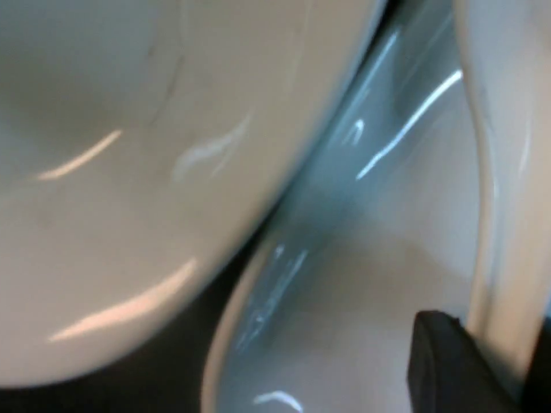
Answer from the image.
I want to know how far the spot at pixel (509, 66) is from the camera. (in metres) 0.105 metres.
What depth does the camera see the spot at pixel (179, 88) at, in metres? 0.105 metres.
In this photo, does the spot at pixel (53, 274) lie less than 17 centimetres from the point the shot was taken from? Yes.
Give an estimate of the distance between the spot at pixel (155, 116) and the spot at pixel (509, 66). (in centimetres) 7.2 centimetres.
